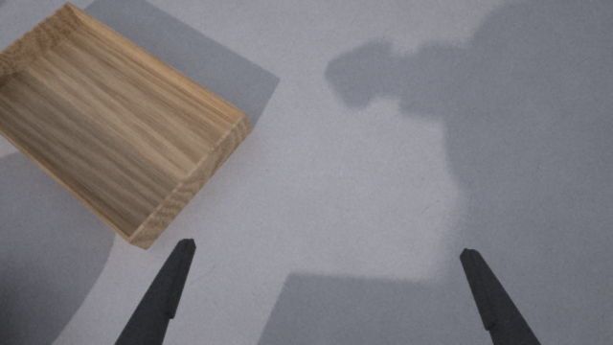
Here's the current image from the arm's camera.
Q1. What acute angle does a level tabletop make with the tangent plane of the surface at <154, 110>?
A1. 0°

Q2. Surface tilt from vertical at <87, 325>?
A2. 90°

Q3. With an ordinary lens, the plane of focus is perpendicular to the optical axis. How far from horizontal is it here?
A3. 23°

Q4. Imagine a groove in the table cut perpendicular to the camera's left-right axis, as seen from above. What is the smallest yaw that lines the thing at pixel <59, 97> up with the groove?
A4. 52°

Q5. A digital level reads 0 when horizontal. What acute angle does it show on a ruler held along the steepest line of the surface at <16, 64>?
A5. 90°

